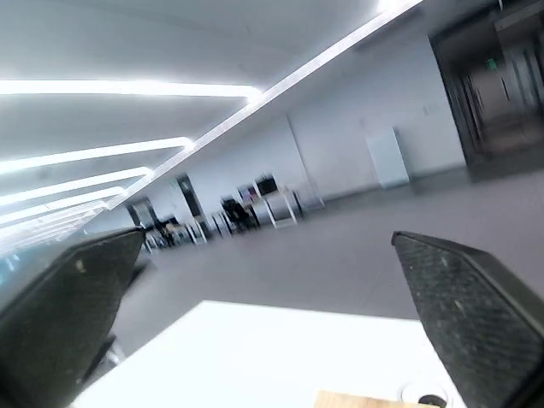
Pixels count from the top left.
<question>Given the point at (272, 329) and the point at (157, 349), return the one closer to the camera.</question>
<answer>The point at (272, 329).</answer>
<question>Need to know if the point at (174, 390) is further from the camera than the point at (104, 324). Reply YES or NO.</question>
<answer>YES.</answer>
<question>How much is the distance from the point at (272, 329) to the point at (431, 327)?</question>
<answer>54.5 centimeters.</answer>
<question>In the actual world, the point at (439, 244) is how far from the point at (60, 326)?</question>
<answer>9.5 centimeters.</answer>
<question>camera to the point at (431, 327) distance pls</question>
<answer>7.3 centimeters.</answer>
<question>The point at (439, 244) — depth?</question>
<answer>7.2 centimeters.</answer>
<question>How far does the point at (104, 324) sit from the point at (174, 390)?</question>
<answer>53.8 centimeters.</answer>
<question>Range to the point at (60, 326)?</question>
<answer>5.5 centimeters.</answer>
